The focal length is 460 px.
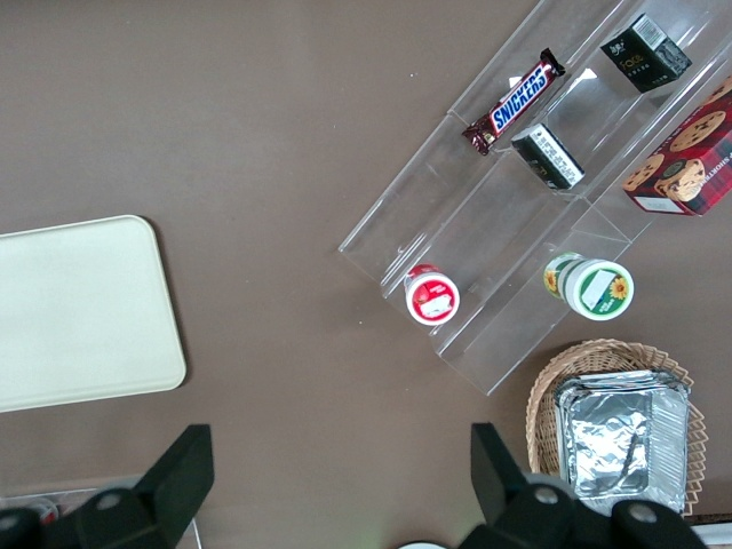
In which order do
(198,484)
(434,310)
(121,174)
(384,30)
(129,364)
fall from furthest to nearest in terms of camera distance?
(129,364)
(121,174)
(384,30)
(434,310)
(198,484)

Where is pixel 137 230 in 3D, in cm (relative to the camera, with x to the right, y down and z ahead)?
(-31.8, -5.5, 61.6)

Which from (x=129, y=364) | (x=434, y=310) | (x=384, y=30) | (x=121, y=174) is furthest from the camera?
(x=129, y=364)

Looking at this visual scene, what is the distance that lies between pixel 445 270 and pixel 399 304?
0.078m

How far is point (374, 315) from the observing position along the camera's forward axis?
63.5 centimetres

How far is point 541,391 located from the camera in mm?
603

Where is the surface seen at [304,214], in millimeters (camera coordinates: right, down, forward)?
(-92, -76, 611)

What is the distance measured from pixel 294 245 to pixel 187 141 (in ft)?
0.635

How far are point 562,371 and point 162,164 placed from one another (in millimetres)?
604

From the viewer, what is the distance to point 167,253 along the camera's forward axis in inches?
24.60

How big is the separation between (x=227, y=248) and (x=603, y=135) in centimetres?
51.2

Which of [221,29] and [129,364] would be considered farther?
[129,364]

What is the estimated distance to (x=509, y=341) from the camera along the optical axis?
0.611m

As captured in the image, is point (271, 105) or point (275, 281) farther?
point (275, 281)

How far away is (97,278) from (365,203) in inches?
15.20

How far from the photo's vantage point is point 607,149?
57.1 cm

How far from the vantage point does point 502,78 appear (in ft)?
1.870

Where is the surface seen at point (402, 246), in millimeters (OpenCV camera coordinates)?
(39, -33, 617)

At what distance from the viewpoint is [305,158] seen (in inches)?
23.48

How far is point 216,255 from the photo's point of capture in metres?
0.625

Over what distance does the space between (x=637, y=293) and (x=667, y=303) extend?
1.69 inches

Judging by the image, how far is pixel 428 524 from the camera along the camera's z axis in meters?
0.694

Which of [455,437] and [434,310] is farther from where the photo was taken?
[455,437]
